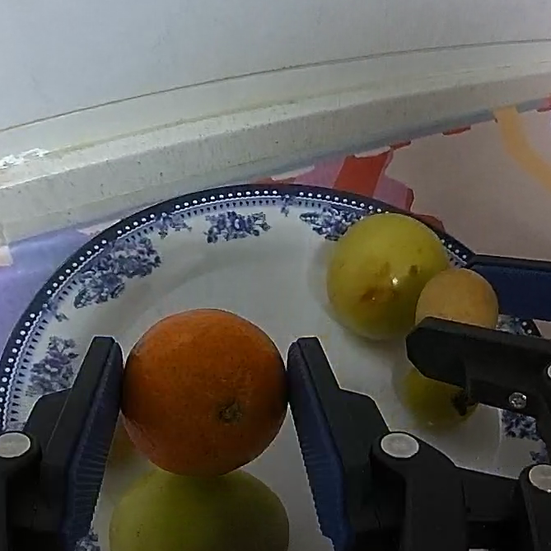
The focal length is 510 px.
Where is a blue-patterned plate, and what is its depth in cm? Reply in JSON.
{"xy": [249, 251], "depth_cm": 22.7}
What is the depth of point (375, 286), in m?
0.170
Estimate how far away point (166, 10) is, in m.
0.199
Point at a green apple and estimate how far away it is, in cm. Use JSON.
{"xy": [198, 548], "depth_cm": 10.3}
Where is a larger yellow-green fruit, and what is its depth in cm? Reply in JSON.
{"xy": [385, 259], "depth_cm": 17.0}
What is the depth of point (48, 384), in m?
0.175
